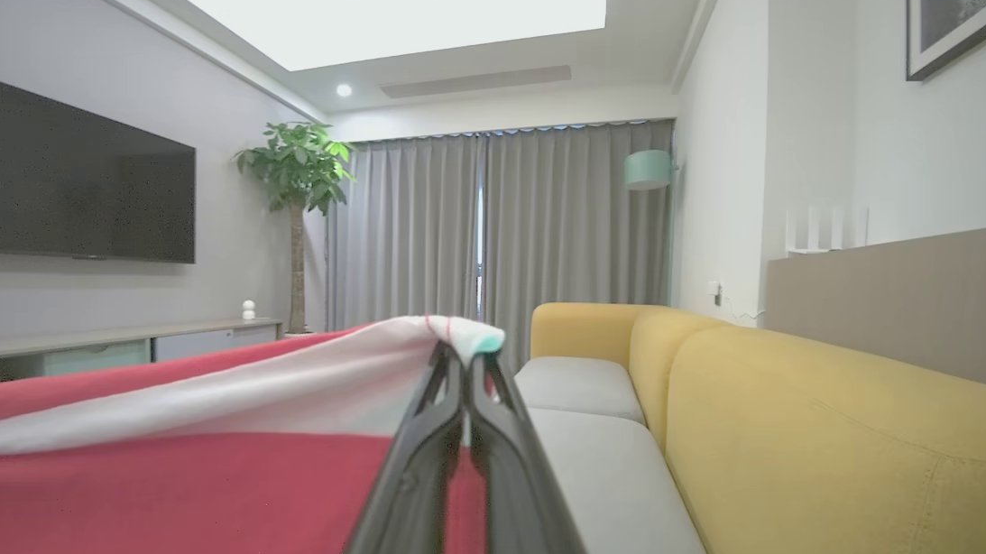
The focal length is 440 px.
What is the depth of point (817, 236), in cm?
139.1
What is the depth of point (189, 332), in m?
2.380
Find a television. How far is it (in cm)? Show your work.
Position in the image: (58, 181)
Edge pixels: (58, 254), (67, 105)
Apparent size = sqrt((67 - 58)^2 + (254 - 105)^2) = 149 px
Real size: about 69.7 cm
Depth = focal length * real size / apparent size = 440 * 69.7 / 149 = 205.8 cm
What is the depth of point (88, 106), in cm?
217.9
